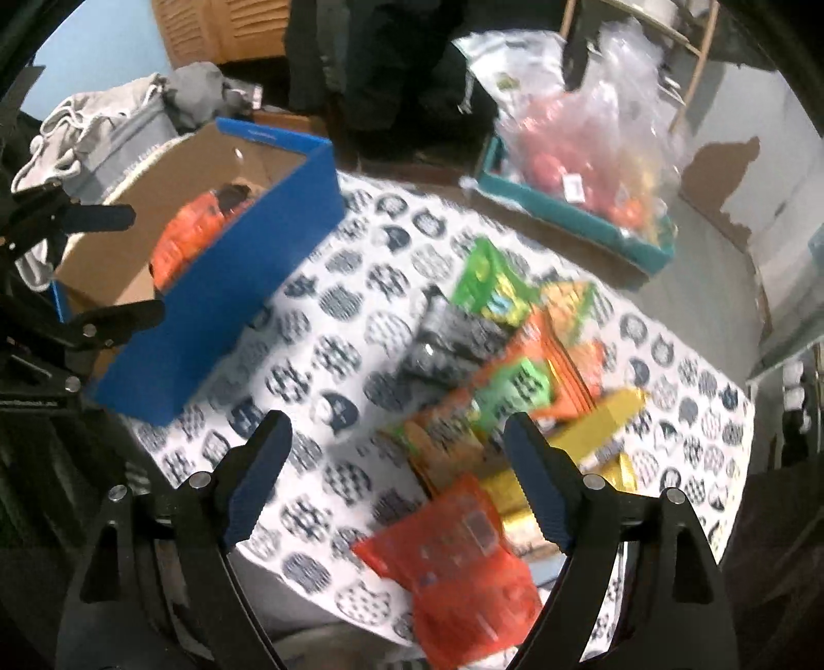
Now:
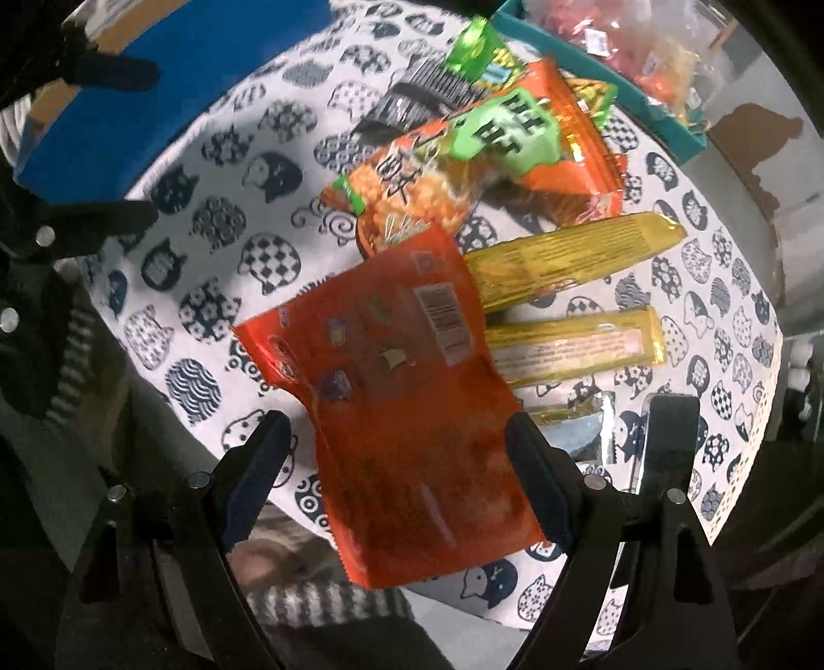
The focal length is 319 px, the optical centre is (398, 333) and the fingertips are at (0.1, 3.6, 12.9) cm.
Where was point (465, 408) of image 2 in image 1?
[497, 574]
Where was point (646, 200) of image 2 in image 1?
[621, 366]
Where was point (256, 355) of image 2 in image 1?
[365, 559]
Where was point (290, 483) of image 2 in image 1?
[388, 621]
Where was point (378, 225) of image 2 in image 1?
[428, 463]
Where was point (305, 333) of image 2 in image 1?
[406, 553]
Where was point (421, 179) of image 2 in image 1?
[458, 442]
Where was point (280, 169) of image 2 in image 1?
[340, 408]
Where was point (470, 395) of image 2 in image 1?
[498, 567]
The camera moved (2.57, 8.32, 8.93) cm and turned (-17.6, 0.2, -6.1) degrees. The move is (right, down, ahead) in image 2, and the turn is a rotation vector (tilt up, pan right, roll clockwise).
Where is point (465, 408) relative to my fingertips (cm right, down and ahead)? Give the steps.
Same point in image 1: (497, 574)
Lens distortion: too large to triangulate
Depth: about 11.0 cm
Right of the camera = (x - centre x) * depth / focal length = (465 - 398) * 11.0 / 319 = 2.3 cm
Down from the camera = (y - centre y) * depth / focal length = (408 - 333) * 11.0 / 319 = 2.6 cm
Offset = (right, down, depth) - fingertips = (2.3, 2.6, 11.0) - (0.1, 3.6, 12.9) = (2.2, -1.0, -1.9) cm
Would closing now pinch that exact spot? maybe
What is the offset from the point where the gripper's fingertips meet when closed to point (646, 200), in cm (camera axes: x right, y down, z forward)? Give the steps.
Same point in image 1: (621, 366)
Lens distortion: too large to triangulate
Depth: about 19.0 cm
Right of the camera: about 20.9 cm
Down from the camera: about -11.2 cm
Offset = (right, down, depth) - fingertips = (20.9, -11.2, 19.0) - (0.1, 3.6, 12.9) = (20.8, -14.8, 6.1) cm
Would closing now pinch that exact spot? no
